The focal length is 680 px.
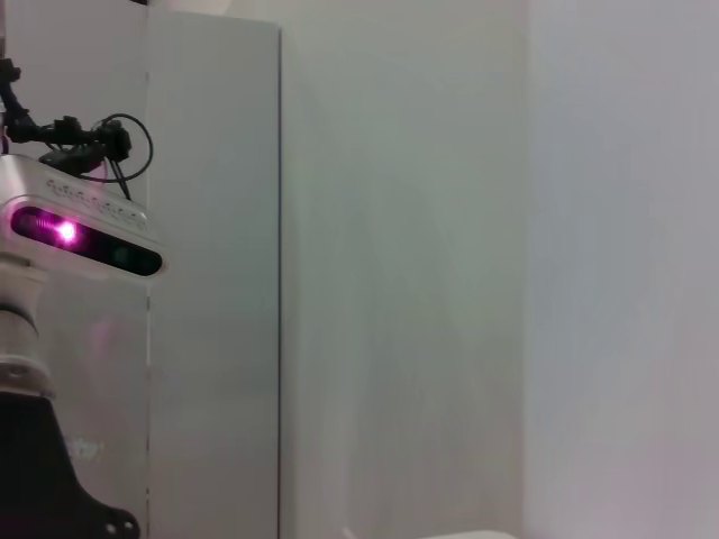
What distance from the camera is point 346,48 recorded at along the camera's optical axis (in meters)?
1.567

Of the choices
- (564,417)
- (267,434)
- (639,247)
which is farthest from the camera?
(267,434)

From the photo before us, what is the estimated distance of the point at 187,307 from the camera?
6.185ft

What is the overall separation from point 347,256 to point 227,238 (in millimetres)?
499

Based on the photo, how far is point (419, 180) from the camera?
4.192 feet

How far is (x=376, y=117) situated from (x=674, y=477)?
1.032 metres

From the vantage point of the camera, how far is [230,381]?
1.931 metres

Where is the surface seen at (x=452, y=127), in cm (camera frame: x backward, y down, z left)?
(-117.9, -25.2, -14.7)

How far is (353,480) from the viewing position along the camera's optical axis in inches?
60.49

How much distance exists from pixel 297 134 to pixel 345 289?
0.524 meters

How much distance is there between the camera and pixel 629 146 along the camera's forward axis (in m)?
0.600

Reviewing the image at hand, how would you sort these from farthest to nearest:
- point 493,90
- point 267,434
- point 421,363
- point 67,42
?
1. point 267,434
2. point 67,42
3. point 421,363
4. point 493,90

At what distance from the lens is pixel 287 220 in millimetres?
1925

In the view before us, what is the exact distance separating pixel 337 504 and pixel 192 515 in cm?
51.6

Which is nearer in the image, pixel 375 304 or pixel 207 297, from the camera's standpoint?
pixel 375 304

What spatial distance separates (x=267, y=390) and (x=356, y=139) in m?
0.824

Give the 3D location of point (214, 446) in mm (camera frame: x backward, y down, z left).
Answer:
(-1917, 488, 430)

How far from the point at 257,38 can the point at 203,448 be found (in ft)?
3.825

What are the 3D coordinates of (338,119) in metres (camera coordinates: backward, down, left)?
(-1.607, -0.362, 0.067)

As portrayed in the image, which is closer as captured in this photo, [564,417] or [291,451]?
[564,417]

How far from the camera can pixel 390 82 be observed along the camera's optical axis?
1384 mm

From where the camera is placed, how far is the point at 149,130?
183.8 cm

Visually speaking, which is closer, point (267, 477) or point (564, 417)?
point (564, 417)
